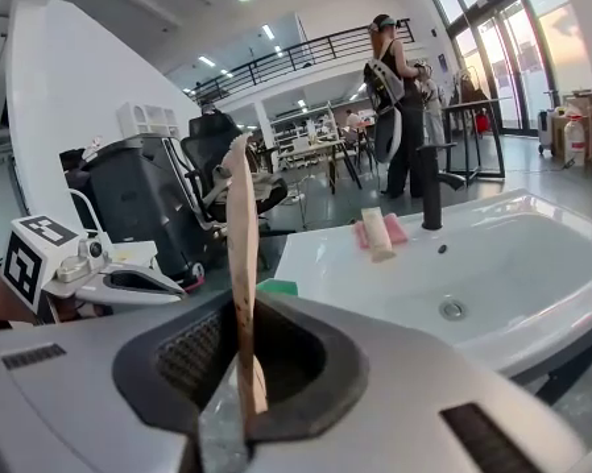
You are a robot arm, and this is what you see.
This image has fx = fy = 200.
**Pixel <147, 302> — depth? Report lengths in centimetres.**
Approx. 14.7 centimetres.

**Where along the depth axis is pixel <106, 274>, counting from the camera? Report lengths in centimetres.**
Approx. 15.5 centimetres.

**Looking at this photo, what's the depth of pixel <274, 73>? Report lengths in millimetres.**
Approx. 4639 millimetres.

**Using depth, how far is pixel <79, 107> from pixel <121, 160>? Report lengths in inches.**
Approx. 65.7 inches.

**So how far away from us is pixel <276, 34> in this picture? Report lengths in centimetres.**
Approx. 389.5 centimetres.

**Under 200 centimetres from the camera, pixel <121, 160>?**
Yes.

